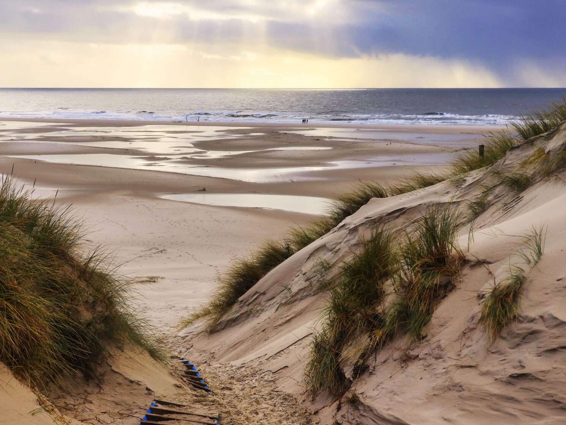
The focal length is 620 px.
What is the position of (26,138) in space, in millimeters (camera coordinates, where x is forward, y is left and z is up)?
(39911, 16896, 4899)

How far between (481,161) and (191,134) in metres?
38.8

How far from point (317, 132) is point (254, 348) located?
41.0 m

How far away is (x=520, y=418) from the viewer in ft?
12.2

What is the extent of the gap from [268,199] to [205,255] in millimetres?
6506

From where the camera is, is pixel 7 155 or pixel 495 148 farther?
pixel 7 155

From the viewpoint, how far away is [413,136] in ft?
143

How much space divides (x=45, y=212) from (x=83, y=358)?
64.3 inches

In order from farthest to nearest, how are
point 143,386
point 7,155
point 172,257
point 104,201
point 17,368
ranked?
point 7,155, point 104,201, point 172,257, point 143,386, point 17,368

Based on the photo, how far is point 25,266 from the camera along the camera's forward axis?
448 cm

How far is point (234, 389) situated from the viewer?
5772mm

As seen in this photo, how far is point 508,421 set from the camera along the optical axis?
3.74m

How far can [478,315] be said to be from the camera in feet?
14.8

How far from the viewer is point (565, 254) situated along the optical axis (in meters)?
4.54

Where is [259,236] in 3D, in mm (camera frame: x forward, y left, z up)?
(14978, 575, -567)

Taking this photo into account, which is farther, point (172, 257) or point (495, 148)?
point (172, 257)

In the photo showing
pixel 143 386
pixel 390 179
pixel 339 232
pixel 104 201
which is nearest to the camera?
pixel 143 386

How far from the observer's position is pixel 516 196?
6734mm

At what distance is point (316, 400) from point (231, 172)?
2092 centimetres

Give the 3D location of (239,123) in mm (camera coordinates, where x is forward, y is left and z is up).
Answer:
(58924, 4167, 8403)

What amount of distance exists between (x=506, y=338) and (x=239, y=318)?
4.64m

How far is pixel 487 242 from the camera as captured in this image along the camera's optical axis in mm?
5210

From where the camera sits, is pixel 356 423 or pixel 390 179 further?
pixel 390 179
